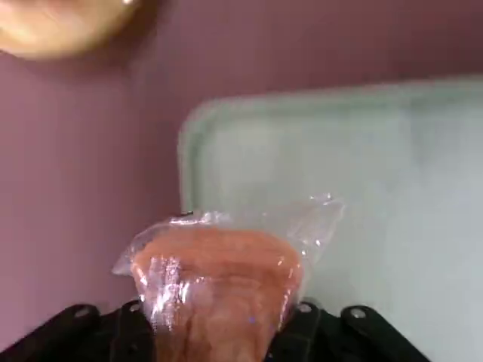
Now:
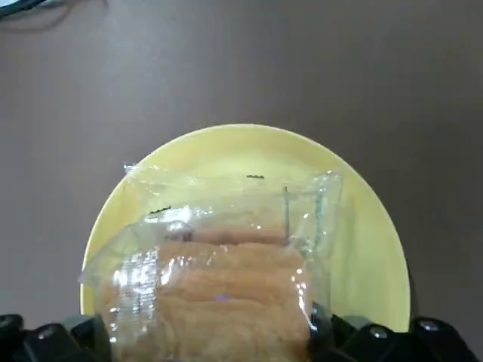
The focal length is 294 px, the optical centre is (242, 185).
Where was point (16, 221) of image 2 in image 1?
out of view
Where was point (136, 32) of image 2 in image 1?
out of view
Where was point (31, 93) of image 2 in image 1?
out of view
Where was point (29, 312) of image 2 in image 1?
out of view
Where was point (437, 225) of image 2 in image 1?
out of view
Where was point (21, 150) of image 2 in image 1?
out of view
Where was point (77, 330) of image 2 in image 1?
on the gripper
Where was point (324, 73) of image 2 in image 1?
out of view
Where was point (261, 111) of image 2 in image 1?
out of view
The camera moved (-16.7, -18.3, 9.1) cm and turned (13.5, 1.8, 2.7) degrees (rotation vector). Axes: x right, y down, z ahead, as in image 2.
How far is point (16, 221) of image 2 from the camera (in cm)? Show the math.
Match in image 1: out of view, so can't triangulate
Depth ≈ 21.0 cm
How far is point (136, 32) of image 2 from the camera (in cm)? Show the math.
Match in image 1: out of view, so can't triangulate
Depth ≈ 22.5 cm
